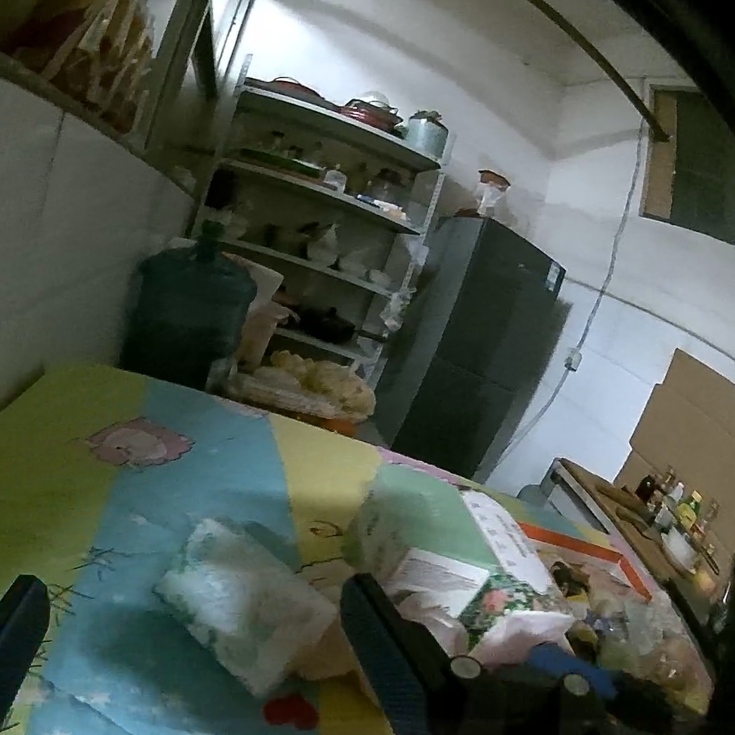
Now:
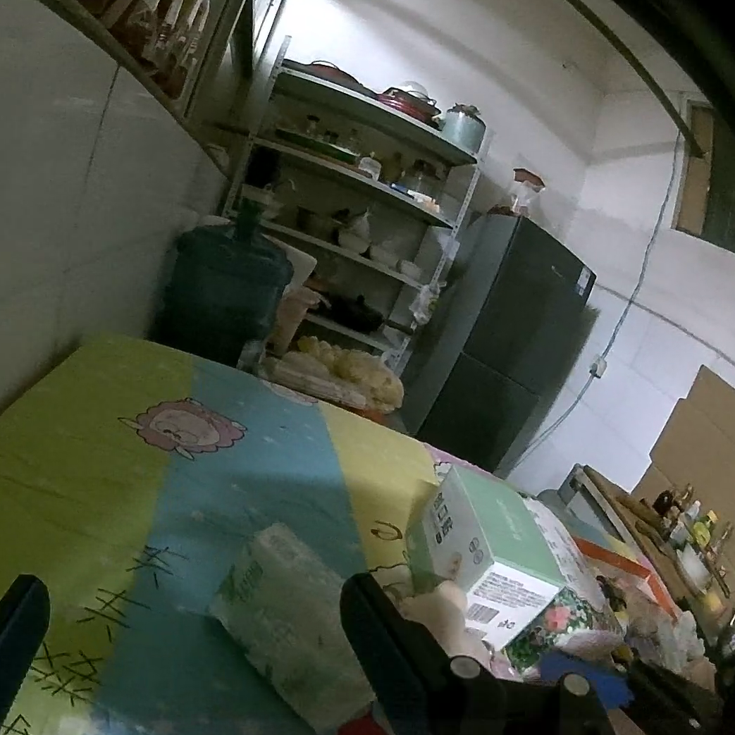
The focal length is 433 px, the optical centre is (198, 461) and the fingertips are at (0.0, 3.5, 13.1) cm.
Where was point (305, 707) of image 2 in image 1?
[242, 686]
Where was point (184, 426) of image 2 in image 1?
[135, 443]
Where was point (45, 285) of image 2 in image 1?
[9, 319]
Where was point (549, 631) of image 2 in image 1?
[487, 614]
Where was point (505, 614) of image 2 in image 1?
[435, 598]
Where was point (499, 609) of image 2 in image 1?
[427, 593]
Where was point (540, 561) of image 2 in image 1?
[472, 548]
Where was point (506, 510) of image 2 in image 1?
[434, 501]
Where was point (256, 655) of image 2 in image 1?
[193, 639]
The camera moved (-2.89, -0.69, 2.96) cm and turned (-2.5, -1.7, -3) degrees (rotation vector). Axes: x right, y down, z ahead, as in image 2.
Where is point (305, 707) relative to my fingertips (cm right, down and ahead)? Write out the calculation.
Match in image 1: (242, 686)
Lens distortion: too large to triangulate
Estimated depth: about 14.6 cm
Right of the camera: about 4.2 cm
Down from the camera: about 9.6 cm
Offset = (right, down, depth) - fingertips = (4.2, 9.6, 14.6) - (0.0, 3.5, 13.1) = (4.2, 6.1, 1.5) cm
Between the fingers? no
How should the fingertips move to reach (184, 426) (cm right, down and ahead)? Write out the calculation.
Match in image 1: (135, 443)
Lens distortion: small
With the camera's turn undone = (135, 443) rotated by (2.5, 1.7, 3) degrees = (149, 421)
Shift in x = 149 - 184 = -35 px
Pixels from centre = 149 - 198 = -49 px
Depth = (focal length * move right - pixels from centre * move ahead) / shift = (433 * (-2.89) - (-49) * 2.96) / (-35) = (-1251.37 - (-145.04)) / (-35) = -1106.33 / (-35) = 31.6 cm
Right of the camera = (x - centre x) * depth / focal length = (184 - 198) * 31.6 / 433 = -1.0 cm
Down from the camera = (y - centre y) * depth / focal length = (426 - 461) * 31.6 / 433 = -2.6 cm
Offset = (right, down, depth) - fingertips = (-1.0, -2.6, 31.6) - (0.0, 3.5, 13.1) = (-1.0, -6.1, 18.5) cm
Between the fingers? no
